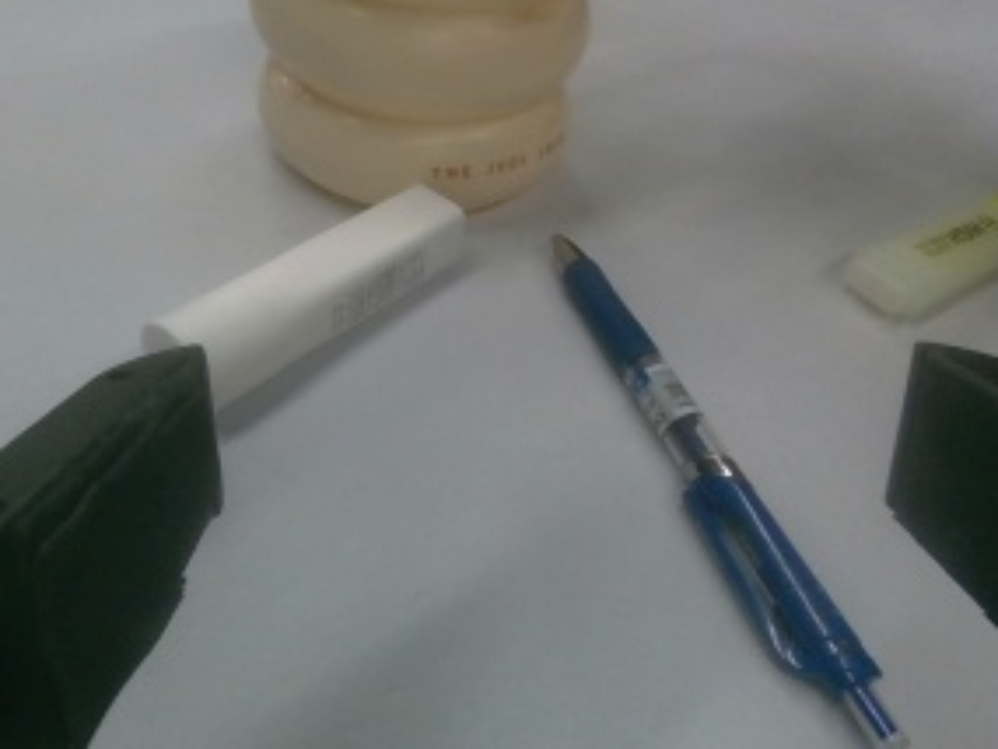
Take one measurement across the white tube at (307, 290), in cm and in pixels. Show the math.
True span ≈ 2.4 cm
Opposite edges: (287, 250), (332, 337)
Span in the image = √((332 − 287)² + (337 − 250)²) = 98 px
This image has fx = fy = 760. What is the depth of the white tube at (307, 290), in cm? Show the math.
Distance = focal length × true span / span in the image = 760 × 2.4 / 98 = 18.6 cm
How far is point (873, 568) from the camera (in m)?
0.169
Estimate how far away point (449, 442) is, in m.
0.179
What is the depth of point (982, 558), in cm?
7.8
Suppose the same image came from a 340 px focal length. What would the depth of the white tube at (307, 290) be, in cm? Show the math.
Distance = focal length × true span / span in the image = 340 × 2.4 / 98 = 8.3 cm
